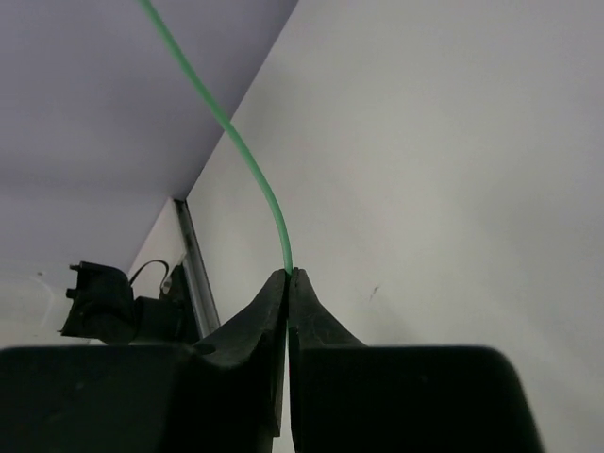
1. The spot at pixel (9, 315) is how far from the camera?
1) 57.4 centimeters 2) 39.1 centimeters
2
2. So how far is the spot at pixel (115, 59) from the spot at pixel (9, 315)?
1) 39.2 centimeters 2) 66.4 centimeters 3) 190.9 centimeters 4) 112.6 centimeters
1
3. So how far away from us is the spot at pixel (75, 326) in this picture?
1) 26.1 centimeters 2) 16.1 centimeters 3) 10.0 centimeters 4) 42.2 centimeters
4
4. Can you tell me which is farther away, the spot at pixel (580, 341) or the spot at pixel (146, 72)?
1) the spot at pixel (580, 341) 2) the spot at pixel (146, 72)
2
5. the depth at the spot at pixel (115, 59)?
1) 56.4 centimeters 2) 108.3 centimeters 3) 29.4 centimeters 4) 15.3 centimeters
1
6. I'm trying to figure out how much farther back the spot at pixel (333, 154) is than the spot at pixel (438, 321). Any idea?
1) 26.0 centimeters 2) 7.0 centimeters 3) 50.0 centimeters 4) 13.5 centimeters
4
